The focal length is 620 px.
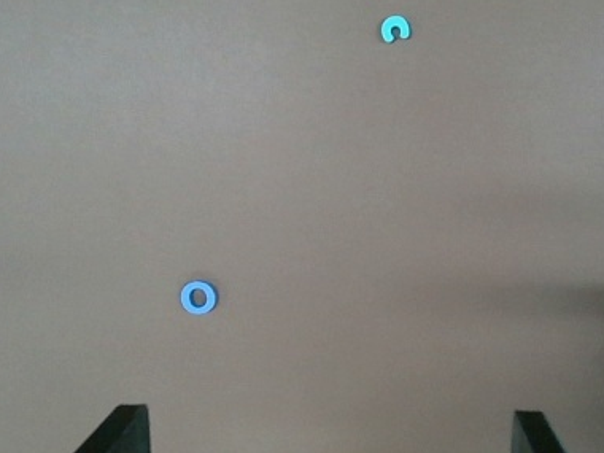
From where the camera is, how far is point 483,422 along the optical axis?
602 millimetres

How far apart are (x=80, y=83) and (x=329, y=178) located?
0.806ft

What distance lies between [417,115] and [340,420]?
30.8cm

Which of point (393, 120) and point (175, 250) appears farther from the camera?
point (175, 250)

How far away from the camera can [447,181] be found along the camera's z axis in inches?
22.33

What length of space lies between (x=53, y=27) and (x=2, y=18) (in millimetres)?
47

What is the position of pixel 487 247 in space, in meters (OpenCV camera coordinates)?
(0.177, 0.020, 0.573)

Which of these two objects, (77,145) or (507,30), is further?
(77,145)

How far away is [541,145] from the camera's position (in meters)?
0.55

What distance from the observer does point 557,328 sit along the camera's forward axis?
579 millimetres

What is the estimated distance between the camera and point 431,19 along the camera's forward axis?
1.785 ft

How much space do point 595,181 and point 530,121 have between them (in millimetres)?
85

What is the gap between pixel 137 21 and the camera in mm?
572

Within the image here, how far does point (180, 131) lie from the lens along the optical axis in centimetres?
58.5

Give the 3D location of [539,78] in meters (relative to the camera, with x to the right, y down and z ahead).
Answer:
(0.219, -0.136, 0.543)

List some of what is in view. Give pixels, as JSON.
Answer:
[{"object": "blue ring", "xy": [199, 296]}]

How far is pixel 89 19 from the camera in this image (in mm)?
577
